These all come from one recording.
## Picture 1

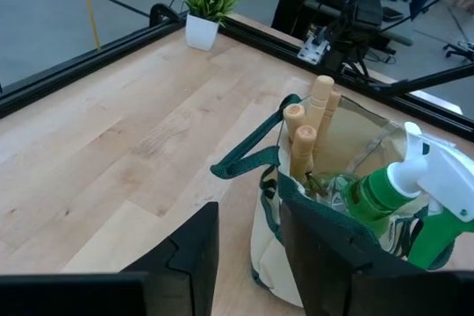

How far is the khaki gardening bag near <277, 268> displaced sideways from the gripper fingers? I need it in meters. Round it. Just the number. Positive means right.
0.04

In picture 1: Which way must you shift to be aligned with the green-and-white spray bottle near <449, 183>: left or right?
right

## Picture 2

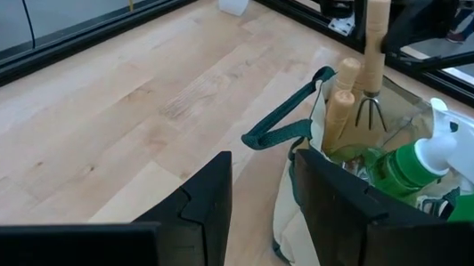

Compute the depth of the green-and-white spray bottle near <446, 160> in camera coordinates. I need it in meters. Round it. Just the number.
0.19

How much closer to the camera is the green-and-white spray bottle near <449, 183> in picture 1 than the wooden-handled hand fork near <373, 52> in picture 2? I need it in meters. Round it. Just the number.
0.08

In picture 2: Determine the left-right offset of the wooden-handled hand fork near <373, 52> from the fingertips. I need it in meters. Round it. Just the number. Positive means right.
0.11

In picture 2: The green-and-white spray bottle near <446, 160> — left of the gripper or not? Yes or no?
no

